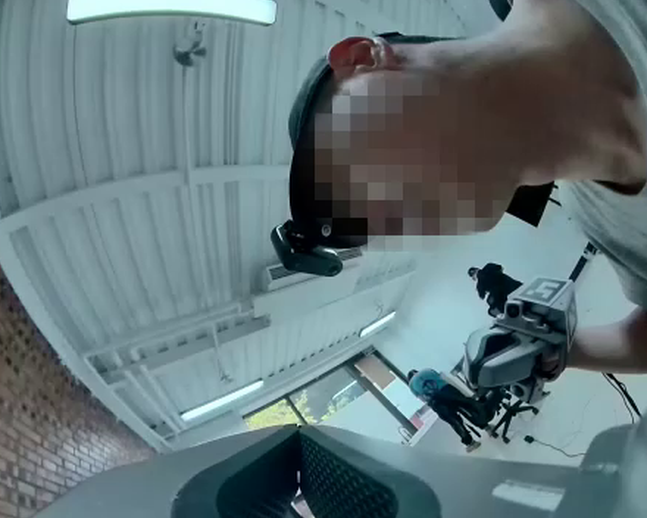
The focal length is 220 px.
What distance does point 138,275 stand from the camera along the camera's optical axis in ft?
4.86

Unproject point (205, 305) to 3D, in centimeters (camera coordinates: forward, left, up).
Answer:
(204.4, 121.8, -44.8)

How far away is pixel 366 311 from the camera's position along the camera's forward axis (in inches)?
146.72

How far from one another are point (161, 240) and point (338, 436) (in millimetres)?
1975

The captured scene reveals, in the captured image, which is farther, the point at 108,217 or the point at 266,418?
the point at 266,418

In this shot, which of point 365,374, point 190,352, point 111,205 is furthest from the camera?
point 365,374

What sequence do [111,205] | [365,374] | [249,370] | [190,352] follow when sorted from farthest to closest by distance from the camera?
[365,374] → [249,370] → [190,352] → [111,205]

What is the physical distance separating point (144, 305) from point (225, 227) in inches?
41.19

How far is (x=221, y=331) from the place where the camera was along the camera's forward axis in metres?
2.24

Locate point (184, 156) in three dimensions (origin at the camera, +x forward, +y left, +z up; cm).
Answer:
(139.7, 95.9, 78.6)

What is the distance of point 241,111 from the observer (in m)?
1.57

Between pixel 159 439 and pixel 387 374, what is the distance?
365.2cm

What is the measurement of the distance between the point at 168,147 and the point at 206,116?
1.174 feet

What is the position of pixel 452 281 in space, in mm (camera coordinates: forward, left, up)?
(3161, -1921, -276)

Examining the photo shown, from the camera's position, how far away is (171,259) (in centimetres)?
164.9

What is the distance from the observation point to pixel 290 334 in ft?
9.36

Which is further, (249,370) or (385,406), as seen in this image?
(385,406)

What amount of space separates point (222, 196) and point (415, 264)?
3.06 m

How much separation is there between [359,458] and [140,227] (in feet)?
6.39

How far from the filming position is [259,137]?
174.7 centimetres

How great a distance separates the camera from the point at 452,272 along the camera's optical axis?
3.15 m

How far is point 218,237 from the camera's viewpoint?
6.192 feet

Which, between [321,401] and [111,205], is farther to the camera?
[321,401]
